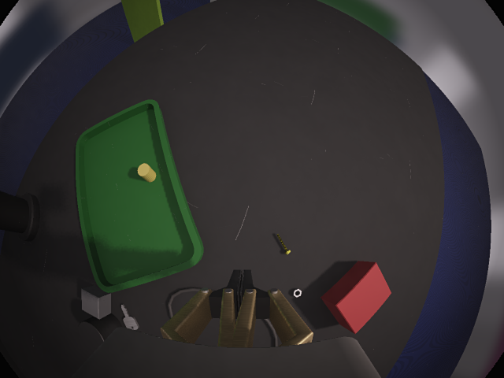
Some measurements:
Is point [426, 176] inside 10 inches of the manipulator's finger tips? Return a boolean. False
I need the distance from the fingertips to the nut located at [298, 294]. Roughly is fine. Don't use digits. Four inches.
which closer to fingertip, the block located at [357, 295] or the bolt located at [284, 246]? The bolt.
